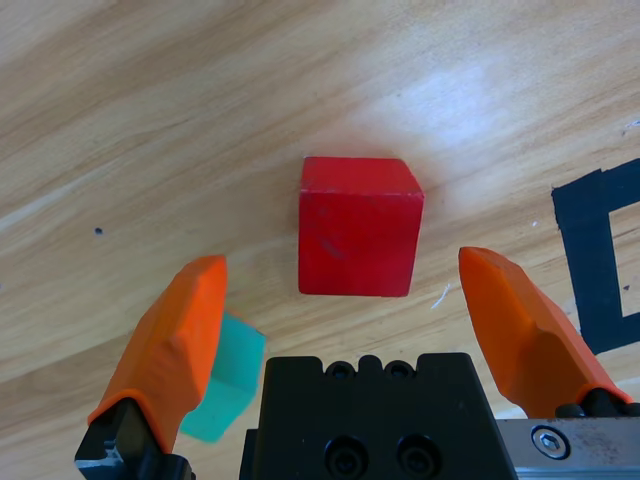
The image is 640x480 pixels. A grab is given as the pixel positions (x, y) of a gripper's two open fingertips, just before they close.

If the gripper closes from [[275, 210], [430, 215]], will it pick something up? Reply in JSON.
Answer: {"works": true}

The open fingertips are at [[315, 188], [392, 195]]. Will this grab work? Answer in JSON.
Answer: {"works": false, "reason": "too_narrow"}

